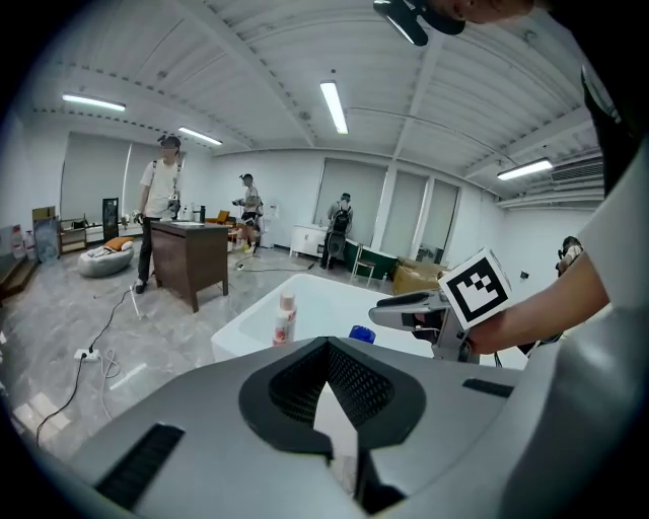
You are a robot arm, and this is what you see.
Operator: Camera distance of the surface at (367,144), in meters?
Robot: Its depth is about 2.902m.
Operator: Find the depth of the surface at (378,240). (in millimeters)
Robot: The surface at (378,240) sits about 3530mm away.
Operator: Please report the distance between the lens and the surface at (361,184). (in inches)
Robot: I'd say 134.2in.
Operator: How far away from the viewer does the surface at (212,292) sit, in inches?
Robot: Roughly 58.8in.
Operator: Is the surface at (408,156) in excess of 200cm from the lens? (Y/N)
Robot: Y
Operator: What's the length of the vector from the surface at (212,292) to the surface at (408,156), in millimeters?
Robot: It comes to 4292mm.
